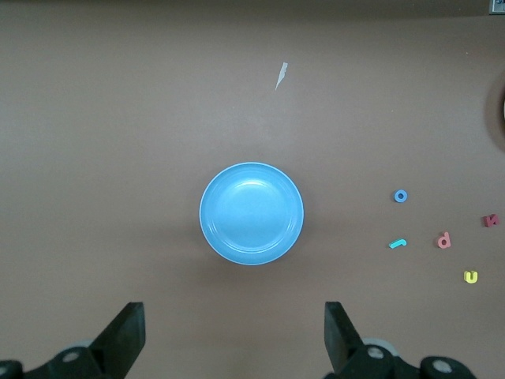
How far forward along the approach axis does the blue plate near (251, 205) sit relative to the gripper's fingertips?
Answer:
Roughly 43.5 cm.
